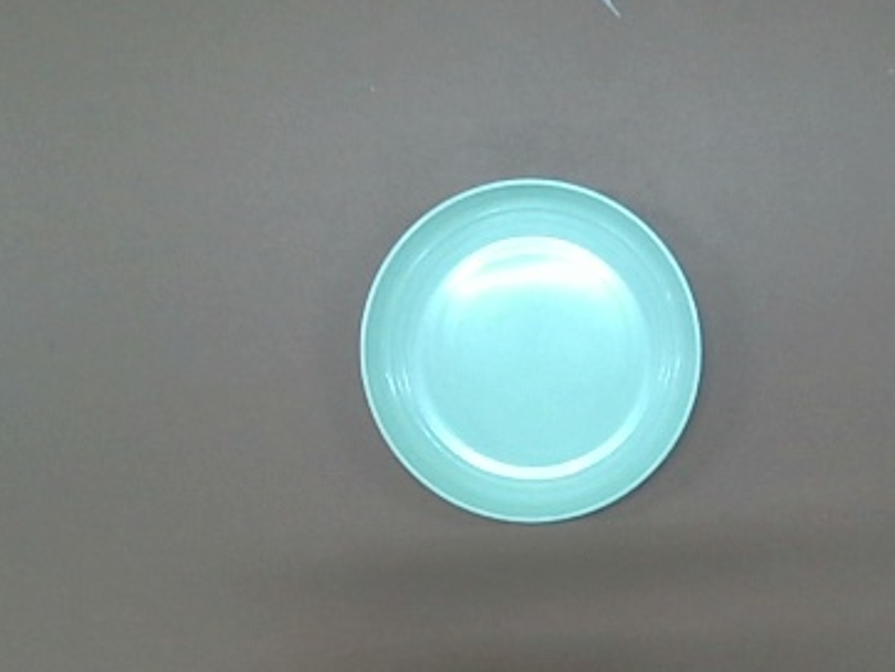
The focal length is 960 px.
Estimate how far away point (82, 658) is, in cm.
61.1
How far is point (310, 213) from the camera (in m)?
0.572
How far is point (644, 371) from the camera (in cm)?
57.0
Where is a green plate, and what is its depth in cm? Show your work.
Pixel: (530, 347)
Opposite edges: (359, 352), (700, 352)
Span in the image = 700 - 359 = 341 px
Actual span ≈ 19.7 cm
Distance from the camera = focal length * actual span / span in the image = 960 * 19.7 / 341 = 55.5 cm
